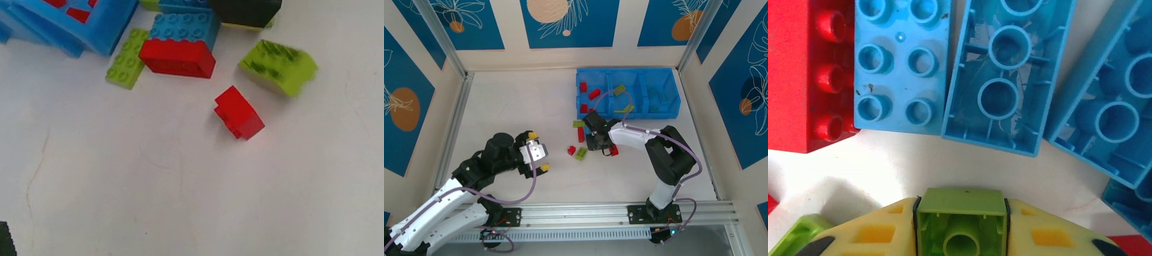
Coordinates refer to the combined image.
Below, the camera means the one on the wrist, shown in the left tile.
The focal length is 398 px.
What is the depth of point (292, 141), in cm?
30.8
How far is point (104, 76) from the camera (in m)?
0.416
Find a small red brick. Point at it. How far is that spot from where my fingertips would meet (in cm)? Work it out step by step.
Where the fingertips would meet: at (206, 242), depth ≈ 9.4 cm
Small red brick: at (239, 113), depth ≈ 30.3 cm
Ahead = object depth - fingertip depth = 30.3 - 9.4 = 20.9 cm
Right of the fingertips ≈ 2.8 cm
Down from the fingertips ≈ -2.1 cm
Distance = √(ahead² + right² + down²) = √(20.9² + 2.8² + (-2.1)²) = 21.2 cm
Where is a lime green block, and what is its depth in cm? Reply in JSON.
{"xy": [278, 67], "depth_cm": 30.0}
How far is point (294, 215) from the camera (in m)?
0.283
